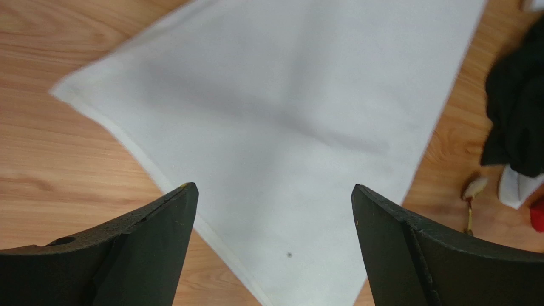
the cloth at pixel <269, 100> L-R distance from jaws: 0.6 cm left.
axial distance tip to the cloth at pixel <269, 100>: 10.9 cm.
